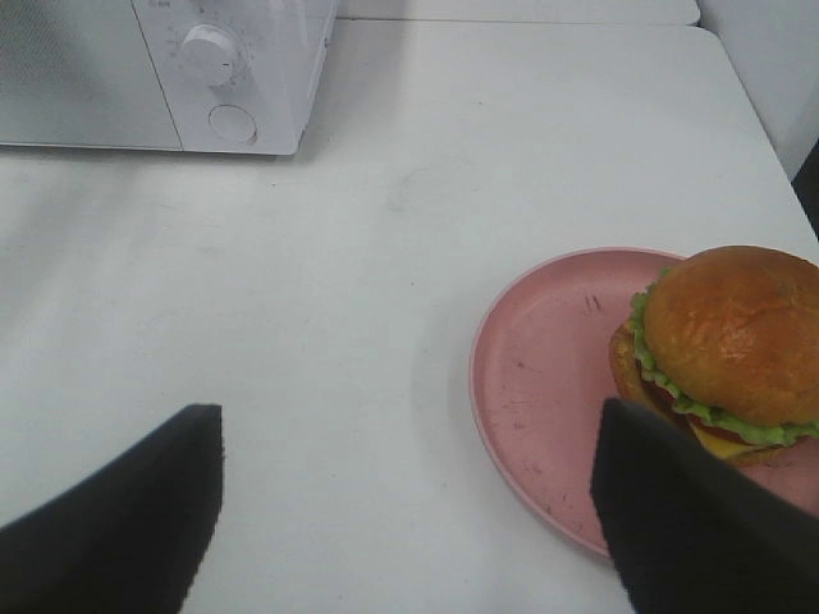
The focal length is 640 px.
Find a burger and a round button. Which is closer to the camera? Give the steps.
Burger: at (724, 352), depth ≈ 31.1 cm
Round button: at (230, 124), depth ≈ 49.4 cm
Comparison: 31.1 < 49.4
Closer: burger
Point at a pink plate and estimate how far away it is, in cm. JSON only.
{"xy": [538, 395], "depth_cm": 39.7}
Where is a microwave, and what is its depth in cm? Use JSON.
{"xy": [165, 69], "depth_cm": 45.9}
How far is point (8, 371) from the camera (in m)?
0.41
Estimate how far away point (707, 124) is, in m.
0.57
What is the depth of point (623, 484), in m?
0.11
